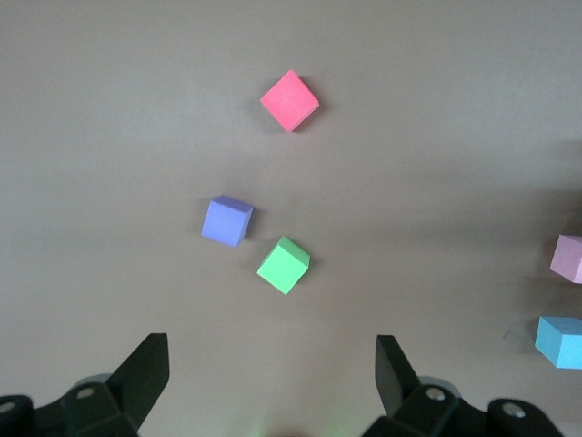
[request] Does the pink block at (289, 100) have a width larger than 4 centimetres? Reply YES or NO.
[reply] YES
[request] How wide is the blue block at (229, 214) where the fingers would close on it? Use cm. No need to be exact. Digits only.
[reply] 7
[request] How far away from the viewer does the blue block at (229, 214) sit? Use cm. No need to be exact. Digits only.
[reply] 55
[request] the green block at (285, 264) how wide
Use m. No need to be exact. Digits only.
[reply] 0.06
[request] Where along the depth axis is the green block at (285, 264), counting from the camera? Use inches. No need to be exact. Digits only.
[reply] 22
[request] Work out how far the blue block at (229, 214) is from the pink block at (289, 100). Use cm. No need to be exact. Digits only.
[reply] 19
